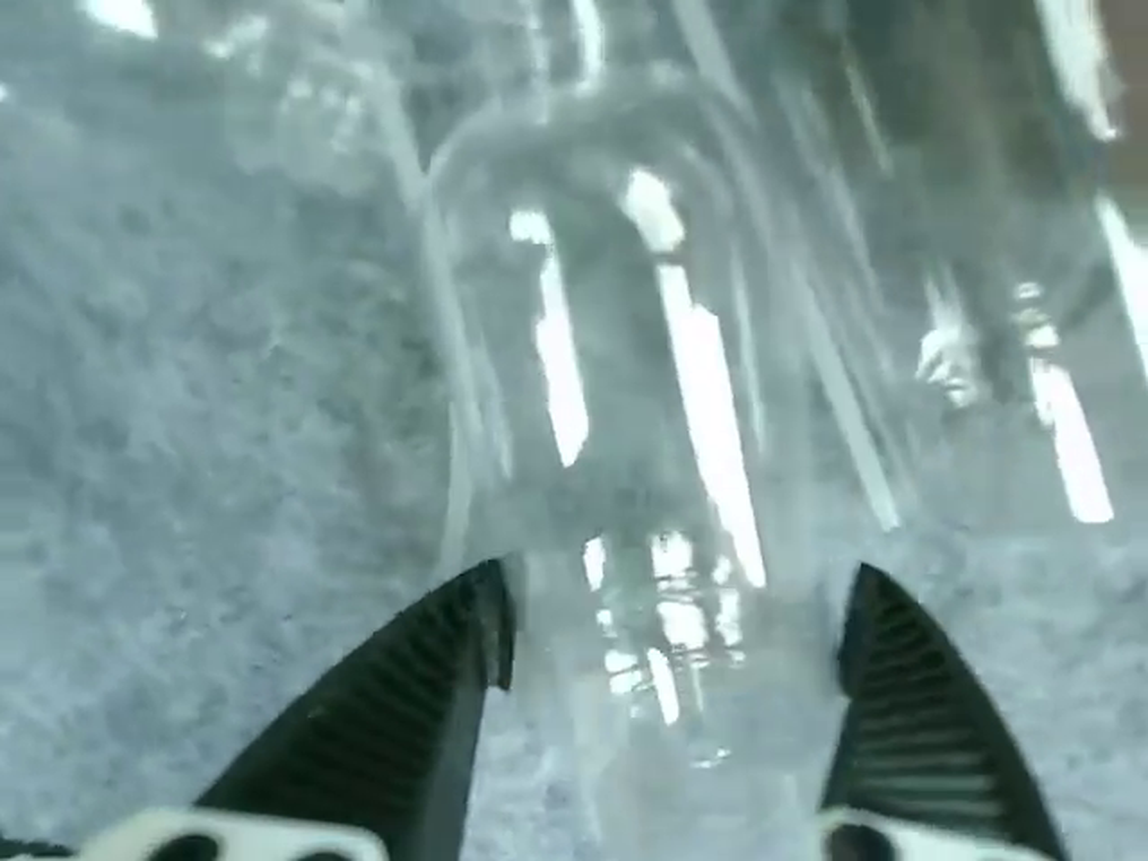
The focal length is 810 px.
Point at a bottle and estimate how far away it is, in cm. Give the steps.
Pixel: (619, 264)
Edge pixels: (462, 439), (806, 422)
Size in pixels = sqrt((806 - 462)**2 + (439 - 422)**2) = 344 px
Real size ~ 5.2 cm
Distance = focal length * real size / size in pixels = 810 * 5.2 / 344 = 12.2 cm
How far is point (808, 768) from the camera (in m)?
0.14
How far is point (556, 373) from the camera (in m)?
0.12
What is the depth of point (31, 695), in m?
0.14
